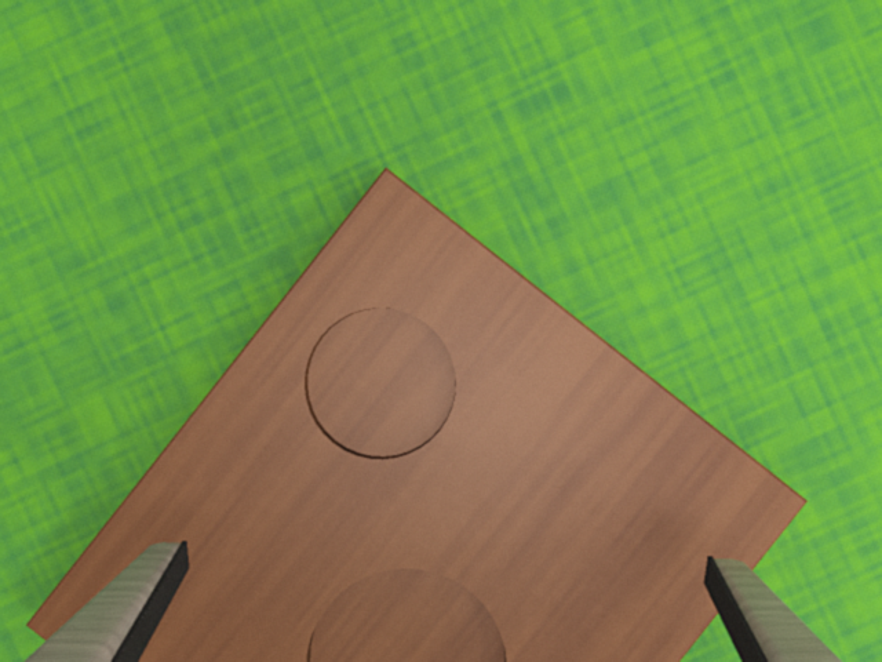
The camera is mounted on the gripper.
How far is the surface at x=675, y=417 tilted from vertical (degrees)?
90 degrees

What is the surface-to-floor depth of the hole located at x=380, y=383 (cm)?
0.4 centimeters

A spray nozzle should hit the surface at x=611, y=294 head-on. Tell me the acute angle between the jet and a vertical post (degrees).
0 degrees

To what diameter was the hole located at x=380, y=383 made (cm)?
2.8 centimeters

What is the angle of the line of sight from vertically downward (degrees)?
1 degree

